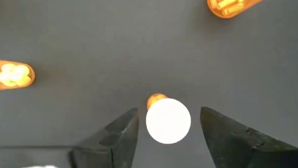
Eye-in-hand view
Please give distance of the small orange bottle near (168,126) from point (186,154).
Straight-line distance, the small orange bottle near (168,126) to point (186,154): 8.4 cm.
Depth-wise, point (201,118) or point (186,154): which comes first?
Between point (201,118) and point (186,154), the one that comes first in depth is point (201,118).
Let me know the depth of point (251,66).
The camera sees point (251,66) at a depth of 15.7 cm.
